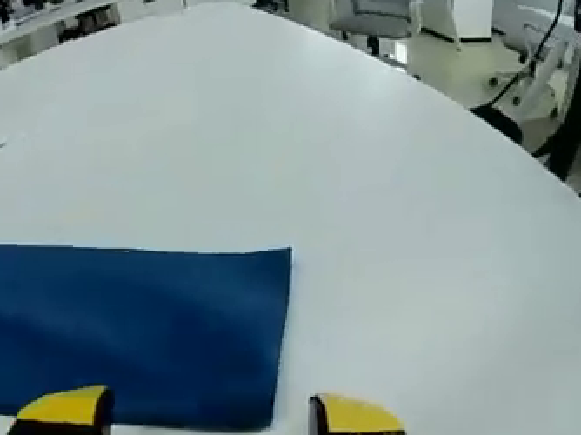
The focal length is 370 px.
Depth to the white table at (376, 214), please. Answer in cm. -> 19.3
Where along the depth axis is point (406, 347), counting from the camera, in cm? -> 13.6
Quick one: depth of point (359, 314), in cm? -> 14.9
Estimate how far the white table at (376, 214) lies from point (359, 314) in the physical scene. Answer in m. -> 0.062
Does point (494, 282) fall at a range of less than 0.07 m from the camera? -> nope
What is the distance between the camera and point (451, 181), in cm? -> 21.2
